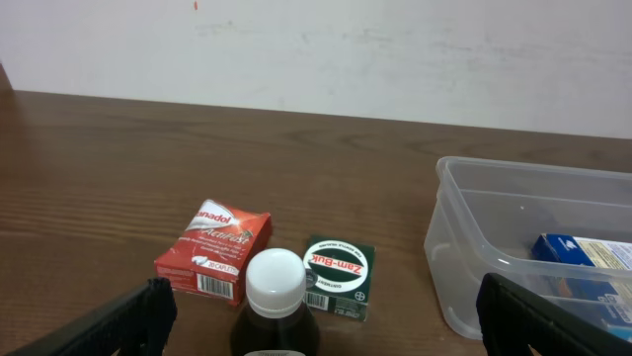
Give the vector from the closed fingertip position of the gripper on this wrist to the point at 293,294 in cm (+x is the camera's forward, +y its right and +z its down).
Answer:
(6.1, -1.1, 2.2)

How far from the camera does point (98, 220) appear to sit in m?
0.334

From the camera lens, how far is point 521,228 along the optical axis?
336 millimetres

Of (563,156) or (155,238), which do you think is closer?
(155,238)

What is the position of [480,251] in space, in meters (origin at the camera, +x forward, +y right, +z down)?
(0.204, 0.103, 0.047)

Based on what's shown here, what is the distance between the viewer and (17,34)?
1.773 ft

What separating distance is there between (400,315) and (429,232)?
0.088 meters

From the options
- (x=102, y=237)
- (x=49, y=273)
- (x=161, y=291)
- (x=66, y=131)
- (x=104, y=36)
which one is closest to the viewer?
(x=161, y=291)

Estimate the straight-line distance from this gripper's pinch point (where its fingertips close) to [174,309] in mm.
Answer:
44

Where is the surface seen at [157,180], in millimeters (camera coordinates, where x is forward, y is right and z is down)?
(400, -201, 2)

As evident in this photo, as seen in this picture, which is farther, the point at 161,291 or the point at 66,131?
the point at 66,131

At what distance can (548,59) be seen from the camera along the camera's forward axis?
1.797 feet

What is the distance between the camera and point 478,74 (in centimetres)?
56.3

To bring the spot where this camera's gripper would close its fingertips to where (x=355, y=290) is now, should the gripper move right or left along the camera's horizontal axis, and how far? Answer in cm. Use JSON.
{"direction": "right", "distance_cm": 3.1}

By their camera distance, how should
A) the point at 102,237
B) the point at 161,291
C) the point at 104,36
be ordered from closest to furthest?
the point at 161,291 < the point at 102,237 < the point at 104,36

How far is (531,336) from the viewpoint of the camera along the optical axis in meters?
0.073

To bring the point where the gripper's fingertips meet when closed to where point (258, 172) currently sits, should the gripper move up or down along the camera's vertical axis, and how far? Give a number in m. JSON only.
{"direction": "up", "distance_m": 0.042}

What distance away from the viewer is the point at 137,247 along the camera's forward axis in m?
0.308

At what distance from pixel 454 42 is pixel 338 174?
314 millimetres

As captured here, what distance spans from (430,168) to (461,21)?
0.830 feet

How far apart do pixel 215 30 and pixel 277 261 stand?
0.490 metres

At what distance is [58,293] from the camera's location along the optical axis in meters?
0.260

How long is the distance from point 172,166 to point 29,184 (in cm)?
15.6

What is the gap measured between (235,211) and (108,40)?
45.2 centimetres

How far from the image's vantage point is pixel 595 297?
8.04 inches

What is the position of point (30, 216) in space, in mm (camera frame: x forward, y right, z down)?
(330, -300, 39)

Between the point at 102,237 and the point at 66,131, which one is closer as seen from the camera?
the point at 102,237
